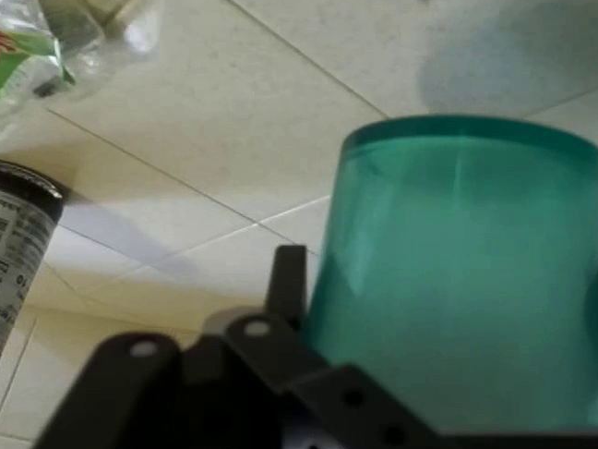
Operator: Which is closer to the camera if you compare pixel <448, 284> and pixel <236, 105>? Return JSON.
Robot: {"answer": "pixel <448, 284>"}
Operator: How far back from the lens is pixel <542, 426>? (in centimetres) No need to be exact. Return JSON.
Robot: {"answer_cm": 13}
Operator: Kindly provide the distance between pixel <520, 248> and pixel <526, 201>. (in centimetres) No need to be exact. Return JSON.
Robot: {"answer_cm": 1}
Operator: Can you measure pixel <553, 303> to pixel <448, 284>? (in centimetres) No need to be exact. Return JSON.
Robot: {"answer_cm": 2}
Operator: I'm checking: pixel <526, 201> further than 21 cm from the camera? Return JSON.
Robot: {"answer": false}
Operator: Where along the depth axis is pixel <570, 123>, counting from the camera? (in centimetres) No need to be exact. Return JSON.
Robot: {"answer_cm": 20}
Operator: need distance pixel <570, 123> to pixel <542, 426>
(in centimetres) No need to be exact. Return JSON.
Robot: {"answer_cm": 11}
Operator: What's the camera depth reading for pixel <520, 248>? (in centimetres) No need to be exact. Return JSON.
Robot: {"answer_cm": 14}
